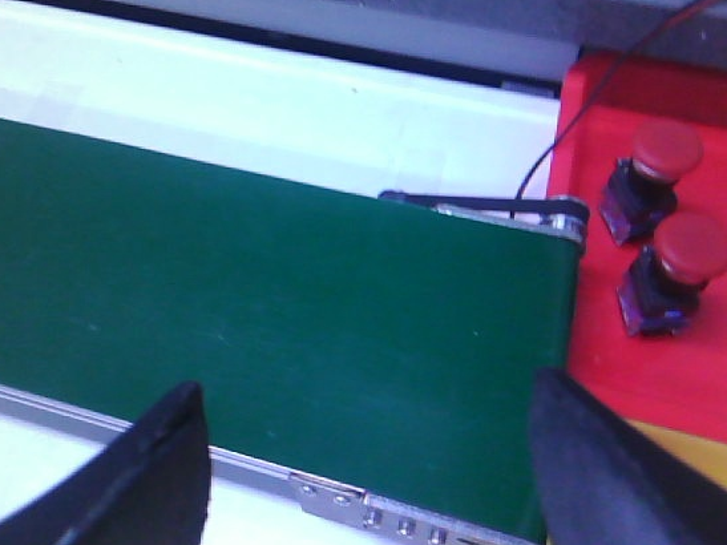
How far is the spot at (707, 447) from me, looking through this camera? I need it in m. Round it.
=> ~0.33 m
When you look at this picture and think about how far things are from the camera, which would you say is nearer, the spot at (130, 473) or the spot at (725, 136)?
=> the spot at (130, 473)
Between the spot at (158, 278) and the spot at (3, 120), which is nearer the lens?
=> the spot at (158, 278)
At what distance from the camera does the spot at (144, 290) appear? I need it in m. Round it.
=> ~0.33 m
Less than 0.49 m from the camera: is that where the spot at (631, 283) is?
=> yes
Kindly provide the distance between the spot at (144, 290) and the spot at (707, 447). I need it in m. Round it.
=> ~0.29 m
